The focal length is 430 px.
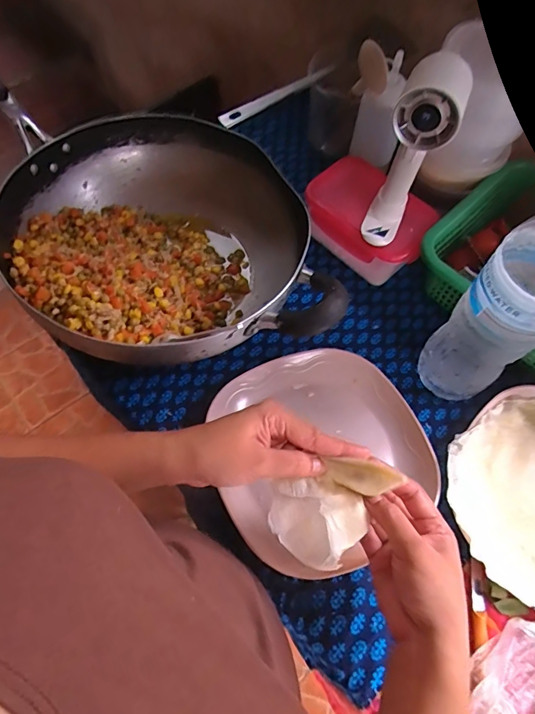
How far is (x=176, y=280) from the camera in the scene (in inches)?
19.80

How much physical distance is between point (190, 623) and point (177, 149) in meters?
0.52

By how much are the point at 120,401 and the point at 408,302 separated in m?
0.37

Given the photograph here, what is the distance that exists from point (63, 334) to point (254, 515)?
240 mm

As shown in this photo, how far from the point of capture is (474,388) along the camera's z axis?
0.46 meters

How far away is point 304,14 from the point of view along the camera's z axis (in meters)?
0.76

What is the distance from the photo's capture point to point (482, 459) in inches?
17.15

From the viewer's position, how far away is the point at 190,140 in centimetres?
53.4

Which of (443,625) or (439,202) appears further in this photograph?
(439,202)

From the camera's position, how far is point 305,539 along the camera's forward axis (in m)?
0.33

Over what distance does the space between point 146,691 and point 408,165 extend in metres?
0.47

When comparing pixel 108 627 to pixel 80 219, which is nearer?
pixel 108 627

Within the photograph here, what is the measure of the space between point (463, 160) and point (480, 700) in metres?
0.52

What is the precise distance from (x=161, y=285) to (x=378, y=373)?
0.859 ft

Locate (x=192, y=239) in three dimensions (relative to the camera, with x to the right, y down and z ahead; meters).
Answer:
(-0.097, -0.151, 0.550)

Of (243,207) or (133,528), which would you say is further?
(243,207)

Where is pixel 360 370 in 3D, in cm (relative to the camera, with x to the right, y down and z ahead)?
(10.6, 1.6, 49.1)

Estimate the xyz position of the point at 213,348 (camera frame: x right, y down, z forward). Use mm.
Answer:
(-51, -8, 407)

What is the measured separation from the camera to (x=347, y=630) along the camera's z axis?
371 mm

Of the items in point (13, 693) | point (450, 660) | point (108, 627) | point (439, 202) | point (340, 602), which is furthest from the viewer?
point (439, 202)

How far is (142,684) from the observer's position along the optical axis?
0.17m

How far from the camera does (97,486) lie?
9.43 inches

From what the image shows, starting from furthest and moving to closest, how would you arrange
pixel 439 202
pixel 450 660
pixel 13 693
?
1. pixel 439 202
2. pixel 450 660
3. pixel 13 693
